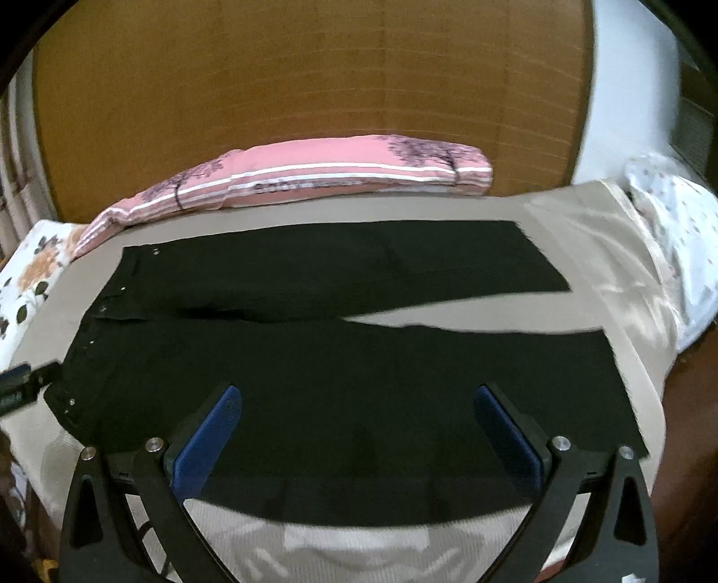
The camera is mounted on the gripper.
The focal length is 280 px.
depth reading for the point at 417,515 (millimetres):
164
depth to the point at 308,193 (millimetres):
502
the point at 308,193 to the point at 417,515 dist (millimetres):
527
